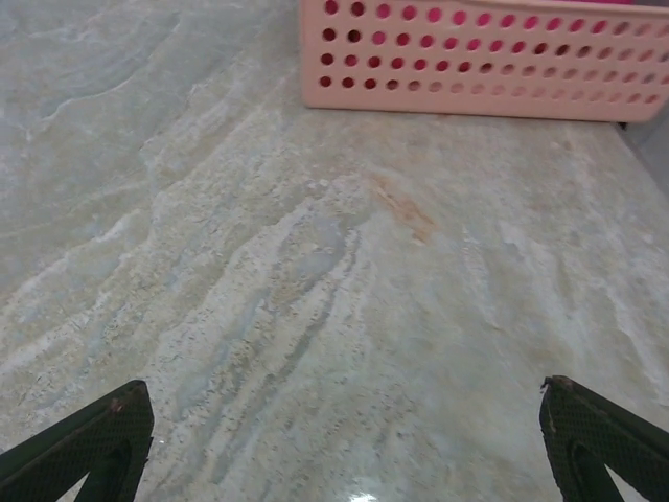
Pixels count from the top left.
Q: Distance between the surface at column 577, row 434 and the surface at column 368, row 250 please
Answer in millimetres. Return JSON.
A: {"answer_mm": 142}
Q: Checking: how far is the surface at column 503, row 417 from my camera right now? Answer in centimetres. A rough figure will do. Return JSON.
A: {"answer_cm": 17}
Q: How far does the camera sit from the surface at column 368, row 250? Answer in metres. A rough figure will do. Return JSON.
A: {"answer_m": 0.21}
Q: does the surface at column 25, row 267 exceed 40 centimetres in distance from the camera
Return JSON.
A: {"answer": false}
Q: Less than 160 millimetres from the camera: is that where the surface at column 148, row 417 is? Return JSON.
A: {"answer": true}
